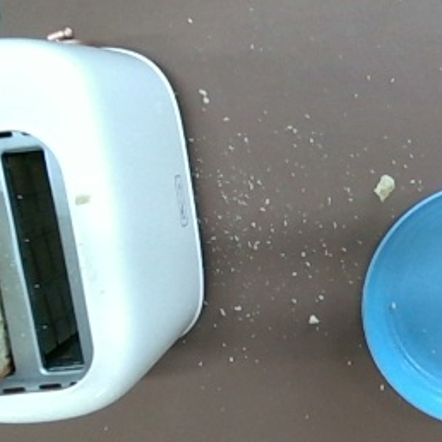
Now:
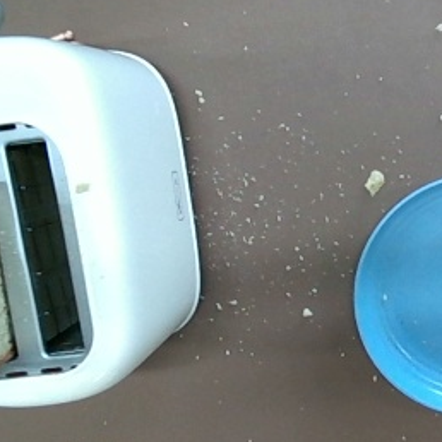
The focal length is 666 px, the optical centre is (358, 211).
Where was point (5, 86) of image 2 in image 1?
[1, 92]
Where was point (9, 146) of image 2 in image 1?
[5, 154]
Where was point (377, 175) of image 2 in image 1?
[388, 180]
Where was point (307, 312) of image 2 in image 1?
[313, 319]
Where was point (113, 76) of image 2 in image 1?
[113, 79]
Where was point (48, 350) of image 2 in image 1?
[47, 365]
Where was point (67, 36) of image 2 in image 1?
[66, 34]
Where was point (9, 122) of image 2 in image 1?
[5, 130]
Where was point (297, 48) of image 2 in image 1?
[305, 47]
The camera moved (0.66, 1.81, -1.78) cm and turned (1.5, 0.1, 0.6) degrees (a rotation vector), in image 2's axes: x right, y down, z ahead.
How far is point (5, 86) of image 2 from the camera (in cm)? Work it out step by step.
Match in image 1: (1, 92)
Lens distortion: small
Without the rotation = (1, 92) rotated by (-1.5, -0.1, -0.6) degrees = (0, 114)
Disparity in y = 114 − 86 = 28 px
Pixels from centre = 114 − 211 = -97 px
Depth = (focal length × move down − pixels from centre × move ahead) ÷ disparity = (666 × 1.81 − (-97) × (-1.78)) ÷ 28 = (1205.46 − 172.66) ÷ 28 = 1032.8 ÷ 28 = 36.9 cm
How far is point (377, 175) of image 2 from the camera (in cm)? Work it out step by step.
Match in image 1: (388, 180)
Lens distortion: small
Without the rotation = (388, 180) rotated by (-1.5, -0.1, -0.6) degrees = (387, 197)
Disparity in y = 197 − 175 = 22 px
Pixels from centre = 197 − 211 = -14 px
Depth = (focal length × move down − pixels from centre × move ahead) ÷ disparity = (666 × 1.81 − (-14) × (-1.78)) ÷ 22 = (1205.46 − 24.92) ÷ 22 = 1180.54 ÷ 22 = 53.7 cm
